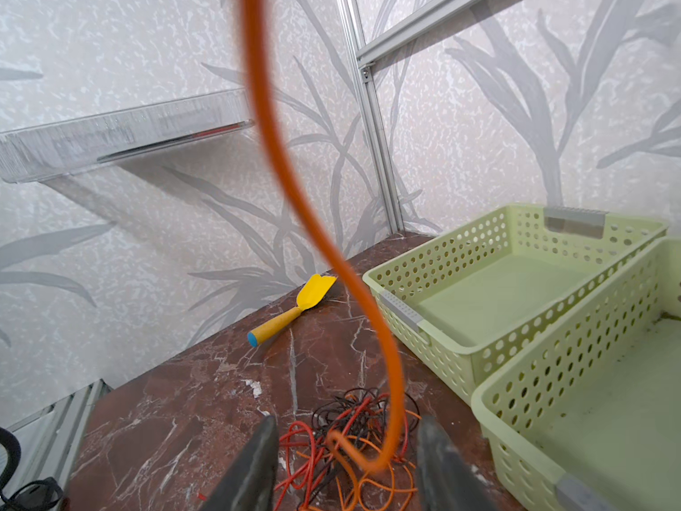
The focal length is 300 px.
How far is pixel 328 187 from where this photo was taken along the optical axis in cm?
74.1

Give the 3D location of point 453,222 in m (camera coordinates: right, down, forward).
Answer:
(0.256, -0.069, 0.683)

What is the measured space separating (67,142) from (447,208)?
2.197ft

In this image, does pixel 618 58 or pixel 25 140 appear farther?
pixel 25 140

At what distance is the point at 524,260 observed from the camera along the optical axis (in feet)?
1.607

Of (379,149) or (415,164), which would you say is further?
(379,149)

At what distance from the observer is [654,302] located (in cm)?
31.6

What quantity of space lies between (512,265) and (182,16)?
0.702 meters

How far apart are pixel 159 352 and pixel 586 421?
27.00 inches

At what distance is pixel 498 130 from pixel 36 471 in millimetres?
836

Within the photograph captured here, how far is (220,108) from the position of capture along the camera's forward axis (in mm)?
499

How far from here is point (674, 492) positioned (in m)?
0.198

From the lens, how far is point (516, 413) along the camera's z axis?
0.771ft

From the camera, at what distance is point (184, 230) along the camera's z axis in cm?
60.6

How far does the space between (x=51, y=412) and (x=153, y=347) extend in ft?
0.554

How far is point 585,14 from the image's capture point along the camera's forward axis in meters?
0.371

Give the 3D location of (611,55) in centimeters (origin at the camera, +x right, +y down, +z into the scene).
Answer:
(33.1, -22.8, 36.5)

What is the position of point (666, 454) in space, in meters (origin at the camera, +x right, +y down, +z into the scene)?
(0.238, 0.136, 0.217)

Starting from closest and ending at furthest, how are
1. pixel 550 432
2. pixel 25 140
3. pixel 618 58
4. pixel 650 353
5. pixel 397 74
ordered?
1. pixel 550 432
2. pixel 650 353
3. pixel 618 58
4. pixel 25 140
5. pixel 397 74

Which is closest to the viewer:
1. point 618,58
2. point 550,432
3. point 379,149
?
point 550,432

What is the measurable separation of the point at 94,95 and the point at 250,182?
281 millimetres

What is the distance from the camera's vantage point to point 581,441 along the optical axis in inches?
9.51
